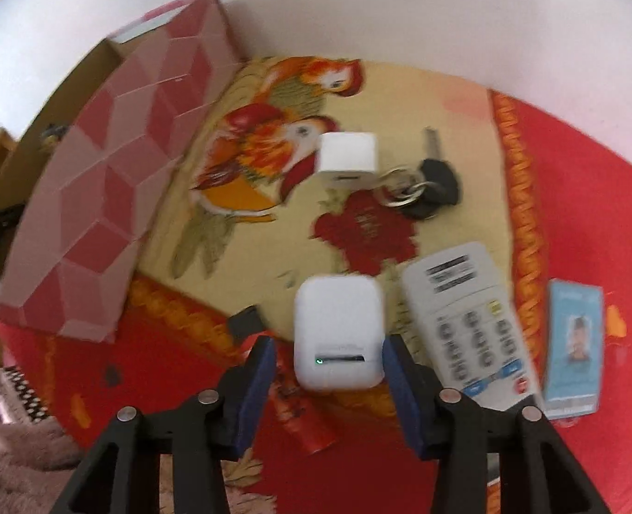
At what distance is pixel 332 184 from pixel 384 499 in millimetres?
188

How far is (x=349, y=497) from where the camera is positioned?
113mm

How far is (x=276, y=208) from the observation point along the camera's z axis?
0.579ft

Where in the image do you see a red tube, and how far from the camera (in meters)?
(304, 414), 0.127 meters

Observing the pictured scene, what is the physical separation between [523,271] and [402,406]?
0.121m

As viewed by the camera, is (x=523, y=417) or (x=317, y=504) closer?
(x=523, y=417)

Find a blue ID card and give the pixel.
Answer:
(573, 347)

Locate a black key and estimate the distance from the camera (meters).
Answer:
[432,185], 0.156 meters

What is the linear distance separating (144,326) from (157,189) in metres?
0.097

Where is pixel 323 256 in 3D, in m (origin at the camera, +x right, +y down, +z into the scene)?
(0.004, 0.000, 0.161)

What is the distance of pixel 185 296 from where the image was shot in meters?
0.165

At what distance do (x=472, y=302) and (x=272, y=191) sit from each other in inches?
5.36

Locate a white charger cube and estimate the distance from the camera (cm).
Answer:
(347,159), 16.0 cm

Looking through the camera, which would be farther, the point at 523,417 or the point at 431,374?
the point at 431,374

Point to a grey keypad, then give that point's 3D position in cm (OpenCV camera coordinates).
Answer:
[469,324], at (7.6, 3.3, 12.4)

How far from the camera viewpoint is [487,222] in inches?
6.06

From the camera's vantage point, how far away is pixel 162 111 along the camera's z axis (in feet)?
0.540

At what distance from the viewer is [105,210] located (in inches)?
5.49

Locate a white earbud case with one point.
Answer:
[338,333]

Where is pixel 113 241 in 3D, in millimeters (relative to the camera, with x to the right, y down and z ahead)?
(-131, -11, 151)

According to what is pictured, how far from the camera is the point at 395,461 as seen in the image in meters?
0.118

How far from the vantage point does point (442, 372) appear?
0.389 feet

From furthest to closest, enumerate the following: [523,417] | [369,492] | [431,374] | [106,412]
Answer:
[106,412]
[369,492]
[431,374]
[523,417]
